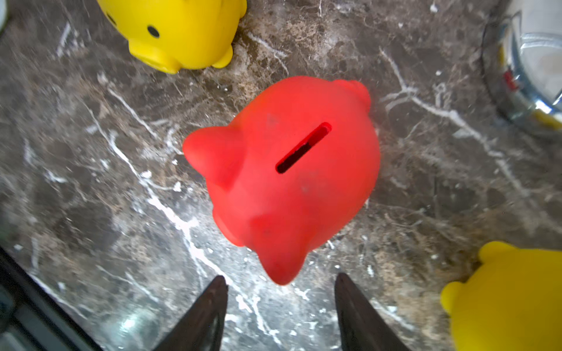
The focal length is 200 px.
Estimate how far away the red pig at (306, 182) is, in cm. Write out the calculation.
Actual size: about 7.8 cm
Opposite edges: (256, 97), (336, 233)
Size in the image = sqrt((336 - 256)^2 + (233 - 97)^2) = 158 px
Distance from the camera = focal length * actual size / size in the image = 200 * 7.8 / 158 = 9.9 cm
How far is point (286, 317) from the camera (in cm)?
19.3
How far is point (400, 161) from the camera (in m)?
0.182
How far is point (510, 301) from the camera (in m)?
0.121
